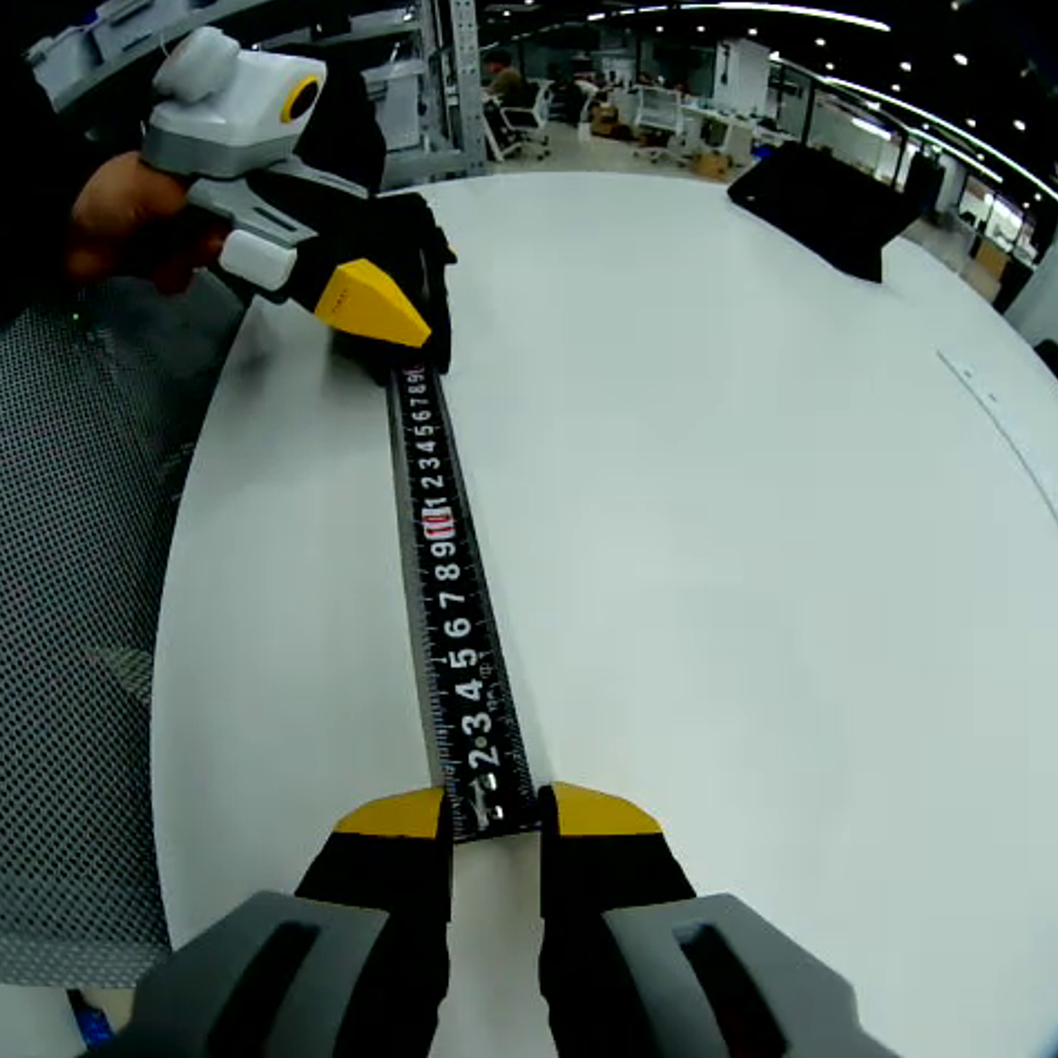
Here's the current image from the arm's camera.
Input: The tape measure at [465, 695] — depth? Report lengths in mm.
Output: 124 millimetres from the camera.
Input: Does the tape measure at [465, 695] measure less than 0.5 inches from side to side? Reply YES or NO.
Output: NO
